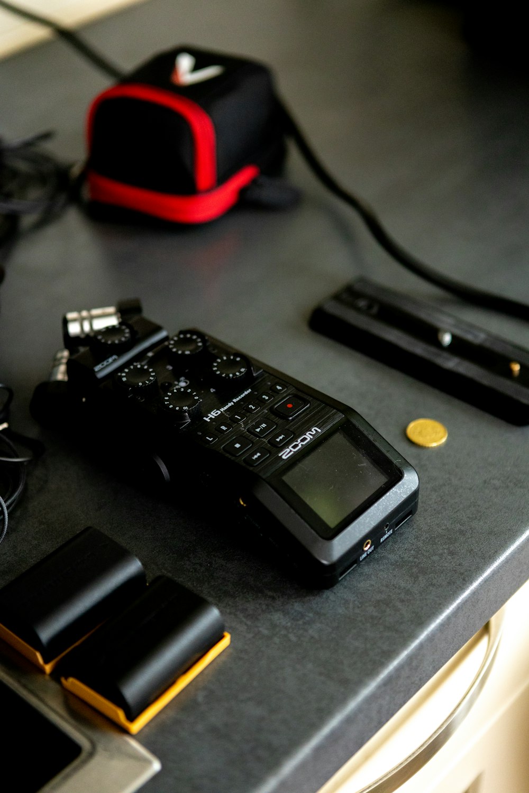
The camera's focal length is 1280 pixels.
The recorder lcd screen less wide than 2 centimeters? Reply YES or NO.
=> NO
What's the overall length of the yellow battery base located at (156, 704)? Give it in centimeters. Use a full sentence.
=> The longest measurement of the yellow battery base located at (156, 704) is around 6.1 centimeters.
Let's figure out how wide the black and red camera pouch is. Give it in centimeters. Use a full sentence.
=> The span of the black and red camera pouch from edge to edge is 11.0 centimeters.
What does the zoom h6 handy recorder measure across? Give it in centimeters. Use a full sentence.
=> The estimated width of the zoom h6 handy recorder is 6.6 centimeters.
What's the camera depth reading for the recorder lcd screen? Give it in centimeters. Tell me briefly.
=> The recorder lcd screen sits 58.2 centimeters from the camera.
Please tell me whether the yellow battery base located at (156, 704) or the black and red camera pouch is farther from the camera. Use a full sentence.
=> Between the yellow battery base located at (156, 704) and the black and red camera pouch, the greater distance from the camera belongs to the black and red camera pouch.
